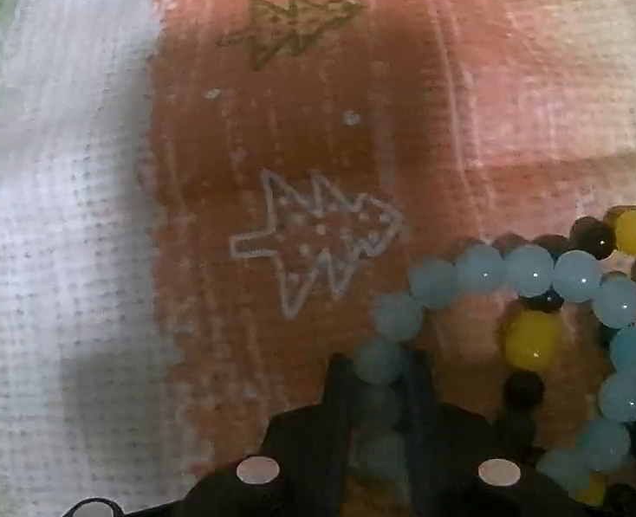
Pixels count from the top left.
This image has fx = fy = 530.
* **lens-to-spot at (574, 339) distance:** 113 mm
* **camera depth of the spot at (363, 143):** 132 mm
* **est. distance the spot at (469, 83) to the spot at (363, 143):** 33 mm
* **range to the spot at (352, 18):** 142 mm
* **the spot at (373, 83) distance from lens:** 135 mm
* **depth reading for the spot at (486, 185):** 125 mm
